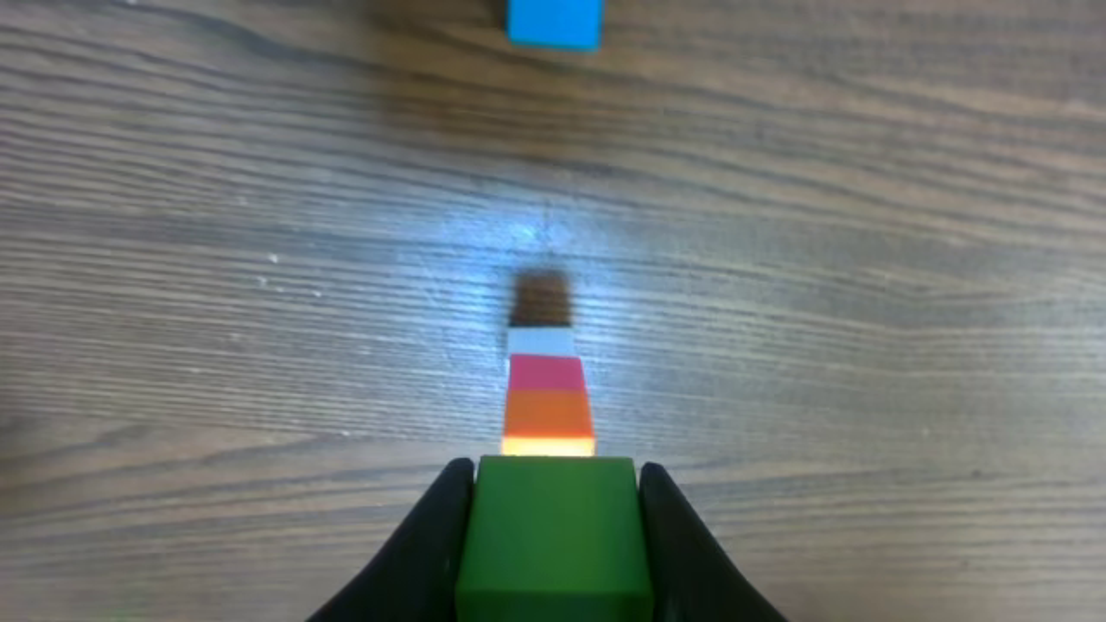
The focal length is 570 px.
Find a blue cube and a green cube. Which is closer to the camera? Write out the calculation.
Blue cube: pixel (540, 26), depth ≈ 15.9 cm
Green cube: pixel (555, 562), depth ≈ 7.7 cm
Comparison: 7.7 < 15.9
Closer: green cube
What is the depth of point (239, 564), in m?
0.269
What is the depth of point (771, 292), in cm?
22.6
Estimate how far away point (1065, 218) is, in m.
0.220
